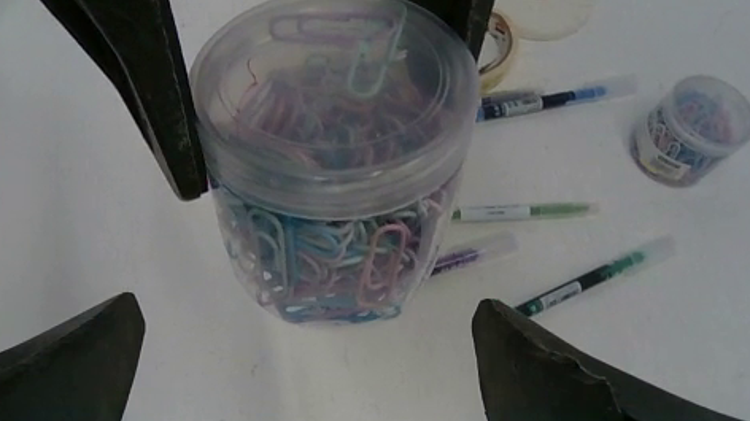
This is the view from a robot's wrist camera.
(1) Is the fingertip distance to the purple pen seen at x=493, y=247 shorter than 20 cm?
Solution: No
(2) How far ahead along the tool axis is the blue pen seen at x=510, y=104 from the TCP? (in cm)
Solution: Approximately 28.2 cm
(3) left/right distance from the fingertips to the blue pen seen at x=510, y=104
(in cm)
Solution: Right by 13.3 cm
